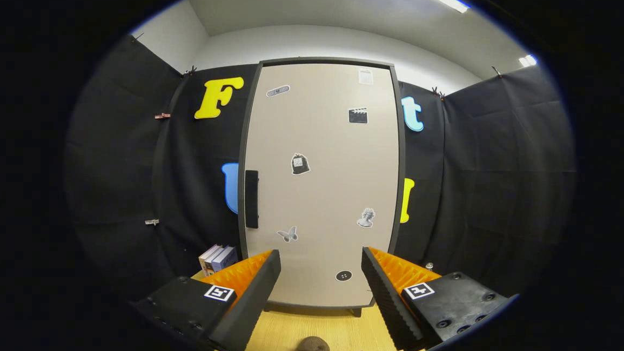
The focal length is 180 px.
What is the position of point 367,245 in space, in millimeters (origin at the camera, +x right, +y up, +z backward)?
(125, -187, -365)

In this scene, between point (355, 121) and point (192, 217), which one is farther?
point (192, 217)

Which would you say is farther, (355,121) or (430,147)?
(430,147)

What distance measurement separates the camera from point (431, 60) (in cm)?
101.1

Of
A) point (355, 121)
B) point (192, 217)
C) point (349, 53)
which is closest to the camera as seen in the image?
point (355, 121)

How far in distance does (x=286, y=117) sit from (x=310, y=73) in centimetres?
15.4

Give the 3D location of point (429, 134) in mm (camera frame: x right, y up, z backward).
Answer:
(770, 313, -958)

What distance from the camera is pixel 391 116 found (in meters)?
0.359

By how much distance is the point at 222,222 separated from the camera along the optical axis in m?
0.846

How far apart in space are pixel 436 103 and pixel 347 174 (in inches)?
47.85

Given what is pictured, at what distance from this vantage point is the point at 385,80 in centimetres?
36.3

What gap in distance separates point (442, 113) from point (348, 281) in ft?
4.413

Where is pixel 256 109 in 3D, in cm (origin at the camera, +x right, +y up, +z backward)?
(-13.9, 18.8, -39.8)

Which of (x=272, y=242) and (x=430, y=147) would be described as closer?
(x=272, y=242)

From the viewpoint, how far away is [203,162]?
84.0cm

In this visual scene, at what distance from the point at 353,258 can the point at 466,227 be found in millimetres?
868

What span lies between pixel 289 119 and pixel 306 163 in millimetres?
124

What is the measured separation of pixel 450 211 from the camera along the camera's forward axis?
0.848 metres

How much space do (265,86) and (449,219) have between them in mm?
1234

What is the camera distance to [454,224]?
2.592 feet

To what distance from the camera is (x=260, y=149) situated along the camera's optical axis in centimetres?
39.5

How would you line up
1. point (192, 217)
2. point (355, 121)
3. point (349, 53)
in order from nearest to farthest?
point (355, 121), point (192, 217), point (349, 53)

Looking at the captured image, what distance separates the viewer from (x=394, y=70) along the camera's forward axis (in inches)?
14.30
